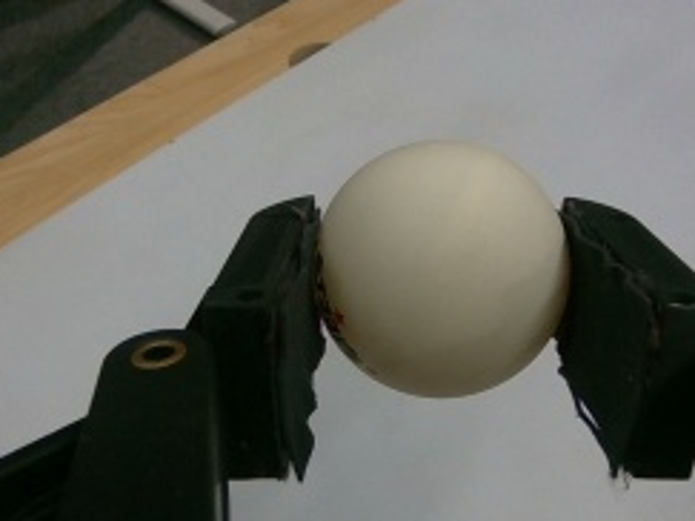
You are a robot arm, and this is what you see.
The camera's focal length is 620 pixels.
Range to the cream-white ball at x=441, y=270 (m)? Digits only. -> 0.088
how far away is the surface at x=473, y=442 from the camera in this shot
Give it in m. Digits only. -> 0.272
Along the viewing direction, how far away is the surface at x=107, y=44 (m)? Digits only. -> 1.565
